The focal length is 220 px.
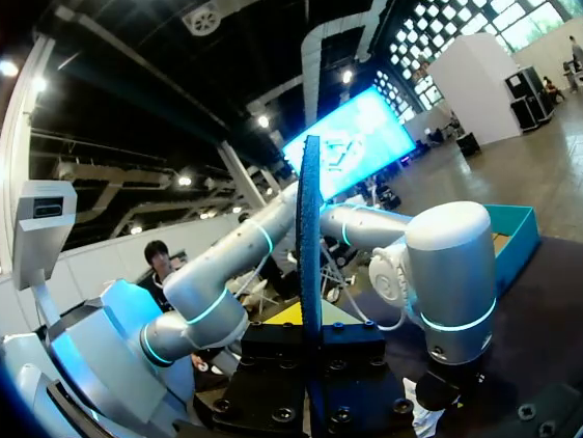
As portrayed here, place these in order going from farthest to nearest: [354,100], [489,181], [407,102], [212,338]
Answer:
1. [407,102]
2. [489,181]
3. [354,100]
4. [212,338]

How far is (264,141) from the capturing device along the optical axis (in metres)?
7.144

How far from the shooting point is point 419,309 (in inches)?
7.84

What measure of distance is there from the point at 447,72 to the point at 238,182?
22.154ft

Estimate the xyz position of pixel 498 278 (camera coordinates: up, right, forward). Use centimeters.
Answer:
(-16.6, 56.0, 37.9)

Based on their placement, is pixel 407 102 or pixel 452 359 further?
pixel 407 102

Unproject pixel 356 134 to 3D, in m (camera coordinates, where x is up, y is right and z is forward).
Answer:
(0.706, 0.525, 1.665)

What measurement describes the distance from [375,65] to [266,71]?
395.0 centimetres

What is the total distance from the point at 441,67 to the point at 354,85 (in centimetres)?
338.7

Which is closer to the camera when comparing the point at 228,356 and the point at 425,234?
the point at 425,234

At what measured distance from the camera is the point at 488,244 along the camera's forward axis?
139 mm

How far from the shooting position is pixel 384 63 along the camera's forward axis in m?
5.848

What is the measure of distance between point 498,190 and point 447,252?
320.9 cm

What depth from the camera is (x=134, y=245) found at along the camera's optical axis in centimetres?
299.4

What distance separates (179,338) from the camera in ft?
1.144

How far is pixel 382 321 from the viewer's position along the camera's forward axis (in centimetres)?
70.4

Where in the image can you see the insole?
(310, 236)

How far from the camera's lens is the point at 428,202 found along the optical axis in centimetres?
345.8
